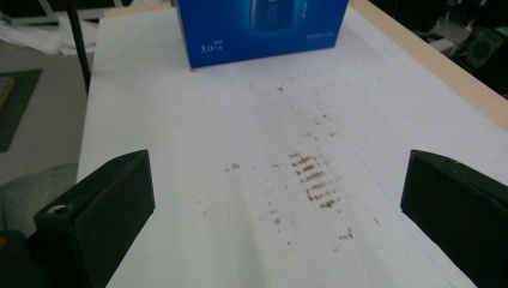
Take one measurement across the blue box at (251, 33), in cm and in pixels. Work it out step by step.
Real size ≈ 24.2 cm
Opposite edges: (183, 33), (337, 33)
Size in the image = 337 − 183 = 154 px
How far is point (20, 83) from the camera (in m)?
1.39
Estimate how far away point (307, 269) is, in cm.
21.9
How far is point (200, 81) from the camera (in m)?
0.38
